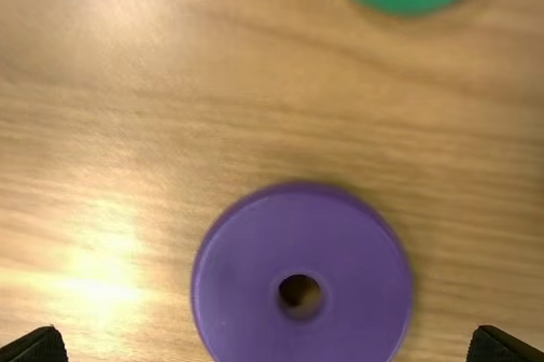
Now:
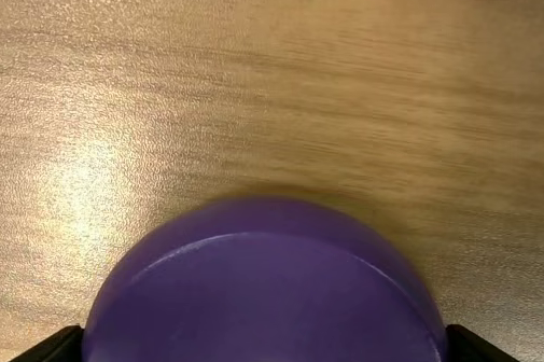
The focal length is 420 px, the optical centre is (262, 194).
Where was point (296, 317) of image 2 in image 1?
[302, 236]
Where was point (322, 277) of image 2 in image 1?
[316, 213]
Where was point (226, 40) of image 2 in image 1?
[267, 97]
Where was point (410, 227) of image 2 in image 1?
[373, 205]
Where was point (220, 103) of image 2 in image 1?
[262, 131]
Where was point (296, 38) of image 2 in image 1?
[305, 97]
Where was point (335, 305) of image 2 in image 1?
[323, 229]
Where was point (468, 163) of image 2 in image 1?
[404, 166]
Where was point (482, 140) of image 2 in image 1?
[411, 153]
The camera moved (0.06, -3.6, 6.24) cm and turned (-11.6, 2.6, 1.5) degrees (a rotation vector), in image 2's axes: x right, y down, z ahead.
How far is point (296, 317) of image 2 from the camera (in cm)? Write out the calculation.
In image 1: (302, 236)
Lens distortion: small
Corrected for the turn = (302, 236) rotated by (11.6, -2.6, -1.5) degrees = (283, 150)
Parallax in y = 150 - 317 = -167 px
Pixels from centre = 150 - 194 = -44 px
Depth = (focal length * move down - pixels from centre * move ahead) / parallax = (420 * (-3.6) - (-44) * 6.24) / (-167) = (-1512 - (-274.56)) / (-167) = -1237.44 / (-167) = 7.4 cm
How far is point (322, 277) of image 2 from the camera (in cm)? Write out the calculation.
In image 1: (316, 213)
Lens distortion: small
Corrected for the turn = (316, 213) rotated by (11.6, -2.6, -1.5) degrees = (297, 126)
Parallax in y = 126 - 277 = -151 px
Pixels from centre = 126 - 194 = -68 px
Depth = (focal length * move down - pixels from centre * move ahead) / parallax = (420 * (-3.6) - (-68) * 6.24) / (-151) = (-1512 - (-424.32)) / (-151) = -1087.68 / (-151) = 7.2 cm
